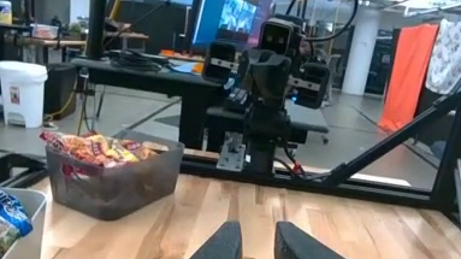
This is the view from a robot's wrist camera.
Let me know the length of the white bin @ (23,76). 2.2 feet.
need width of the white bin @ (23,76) 1.4 feet.
